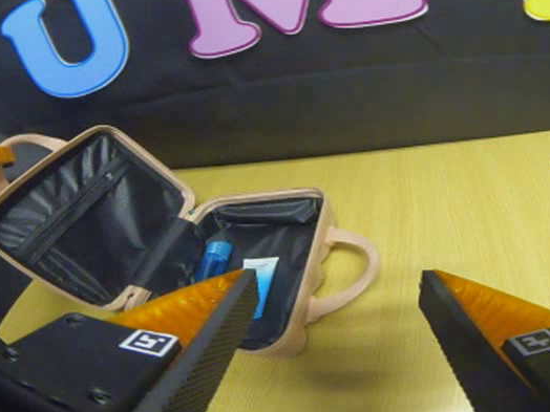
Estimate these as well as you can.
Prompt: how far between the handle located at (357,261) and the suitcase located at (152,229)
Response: 30.7 cm

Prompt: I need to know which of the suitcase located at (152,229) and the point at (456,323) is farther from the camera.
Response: the suitcase located at (152,229)

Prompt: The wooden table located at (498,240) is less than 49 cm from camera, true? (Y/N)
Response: Y

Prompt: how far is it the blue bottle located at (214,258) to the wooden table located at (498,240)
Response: 38.6 cm

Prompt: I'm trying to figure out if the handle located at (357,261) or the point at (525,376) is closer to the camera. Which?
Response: the point at (525,376)

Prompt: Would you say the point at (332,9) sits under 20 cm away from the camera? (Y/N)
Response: N

